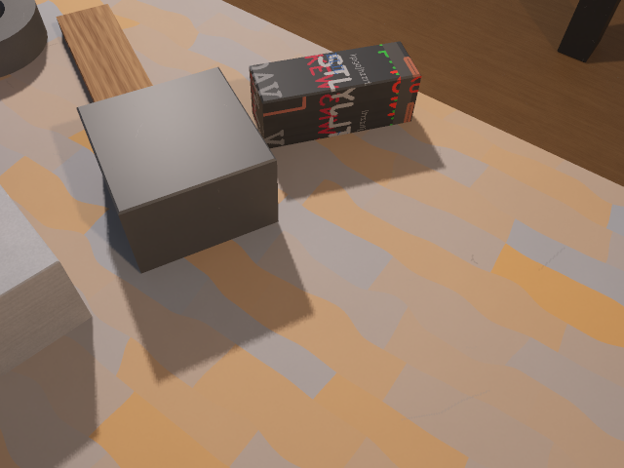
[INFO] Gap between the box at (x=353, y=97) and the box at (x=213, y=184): 0.012 metres
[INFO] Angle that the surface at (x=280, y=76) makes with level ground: 0°
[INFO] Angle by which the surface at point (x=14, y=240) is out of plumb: 90°
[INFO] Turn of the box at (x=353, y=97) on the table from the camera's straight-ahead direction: 71°
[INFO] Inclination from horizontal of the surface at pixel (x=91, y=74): 0°
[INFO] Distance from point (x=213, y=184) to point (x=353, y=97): 0.089 metres
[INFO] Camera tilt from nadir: 36°
